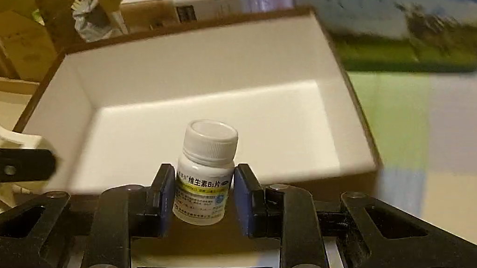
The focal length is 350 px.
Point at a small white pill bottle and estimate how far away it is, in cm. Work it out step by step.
Position in the image: (209, 150)
Edges: (194, 224), (215, 121)
Size in pixels = sqrt((215 - 194)^2 + (224 - 121)^2) = 105 px
Real size ≈ 4.3 cm
Distance = focal length * real size / size in pixels = 350 * 4.3 / 105 = 14.3 cm
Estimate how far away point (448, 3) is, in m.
0.351
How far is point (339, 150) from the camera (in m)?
0.355
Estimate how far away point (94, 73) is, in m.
0.480
